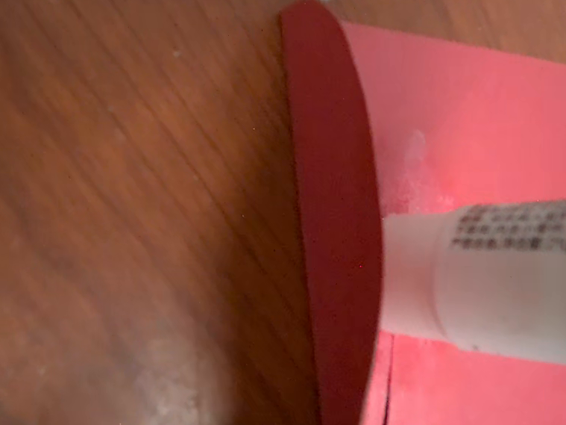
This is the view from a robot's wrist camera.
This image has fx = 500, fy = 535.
What is the distance between the camera and the point at column 38, row 127? Use a full sentence.

The point at column 38, row 127 has a depth from the camera of 7.7 centimeters.

Tell me the distance from the viewpoint to the point at column 324, row 323. Use a full sentence.

The point at column 324, row 323 lies at roughly 9.2 centimeters from the camera.

What margin of depth does the point at column 413, row 146 have over the point at column 44, row 259? Use a full sentence.

The point at column 413, row 146 sits deeper in the scene than the point at column 44, row 259, by 3.5 centimeters.

For this image, determine the depth of the point at column 313, row 364. Use a full sentence.

The distance from the camera to the point at column 313, row 364 comes out to 9.7 centimeters.

What distance is the point at column 51, row 58 from the camera at? Use a full sentence.

The point at column 51, row 58 lies at roughly 7.9 centimeters from the camera.

